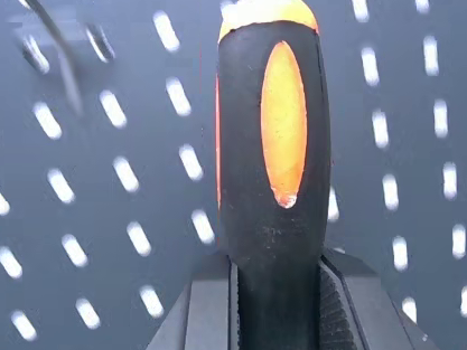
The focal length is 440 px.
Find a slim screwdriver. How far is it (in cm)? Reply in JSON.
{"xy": [273, 119], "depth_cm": 8.0}
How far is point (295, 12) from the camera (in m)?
0.08
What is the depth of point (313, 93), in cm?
8.1
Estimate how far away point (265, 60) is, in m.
0.08
